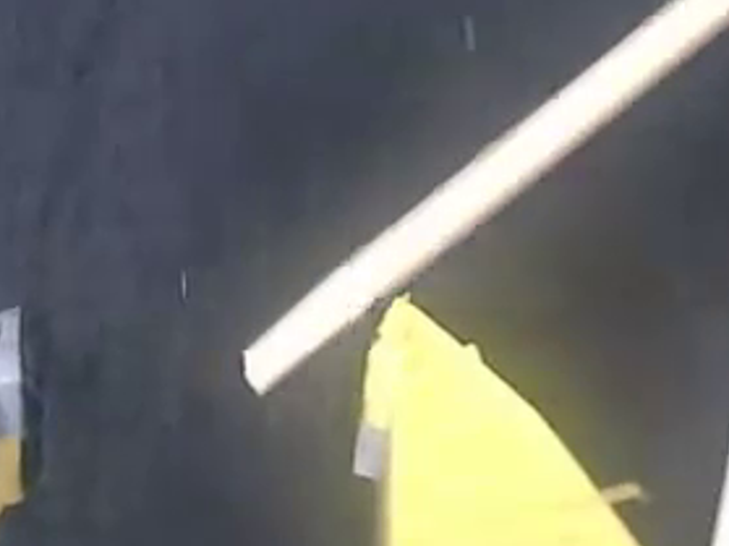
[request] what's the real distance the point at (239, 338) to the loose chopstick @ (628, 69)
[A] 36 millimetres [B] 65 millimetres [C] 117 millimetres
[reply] B
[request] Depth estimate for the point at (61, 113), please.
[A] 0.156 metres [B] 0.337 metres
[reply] A
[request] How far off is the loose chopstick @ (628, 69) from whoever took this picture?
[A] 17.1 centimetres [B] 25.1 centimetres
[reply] A
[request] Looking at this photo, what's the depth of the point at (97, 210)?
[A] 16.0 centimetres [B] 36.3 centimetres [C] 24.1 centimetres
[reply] A
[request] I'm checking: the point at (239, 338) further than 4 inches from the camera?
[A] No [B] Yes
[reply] B
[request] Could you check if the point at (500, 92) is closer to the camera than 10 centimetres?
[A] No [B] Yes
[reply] A
